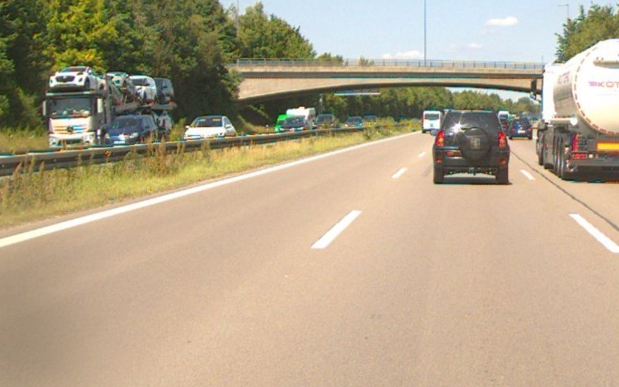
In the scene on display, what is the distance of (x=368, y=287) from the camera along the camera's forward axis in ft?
38.5

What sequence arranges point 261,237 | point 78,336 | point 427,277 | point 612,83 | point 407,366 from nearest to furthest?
point 407,366, point 78,336, point 427,277, point 261,237, point 612,83

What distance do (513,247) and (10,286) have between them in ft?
19.6

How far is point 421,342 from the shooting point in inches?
351

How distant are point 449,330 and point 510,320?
0.66 meters

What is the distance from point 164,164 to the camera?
1208 inches

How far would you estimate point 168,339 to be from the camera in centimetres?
918

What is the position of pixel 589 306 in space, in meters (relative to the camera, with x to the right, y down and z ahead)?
(2.27, 0.88, 10.42)

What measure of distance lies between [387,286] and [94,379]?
4411 millimetres

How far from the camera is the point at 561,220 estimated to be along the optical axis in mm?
19359

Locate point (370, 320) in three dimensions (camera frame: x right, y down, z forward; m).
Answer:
(0.46, 0.90, 9.82)

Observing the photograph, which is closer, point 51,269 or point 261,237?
point 51,269

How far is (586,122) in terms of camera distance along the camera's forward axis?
101 feet

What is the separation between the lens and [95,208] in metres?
21.5

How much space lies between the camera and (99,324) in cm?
971

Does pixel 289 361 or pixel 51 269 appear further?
pixel 51 269

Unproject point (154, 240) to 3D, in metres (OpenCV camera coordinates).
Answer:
(-1.83, 0.53, 16.08)

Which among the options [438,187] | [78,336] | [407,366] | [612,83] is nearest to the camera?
[407,366]

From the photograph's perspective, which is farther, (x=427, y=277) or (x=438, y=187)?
(x=438, y=187)

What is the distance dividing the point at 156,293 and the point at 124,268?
6.22 ft

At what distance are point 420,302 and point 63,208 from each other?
10845mm

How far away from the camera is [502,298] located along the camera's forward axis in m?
11.0

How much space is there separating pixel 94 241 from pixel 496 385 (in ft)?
30.4
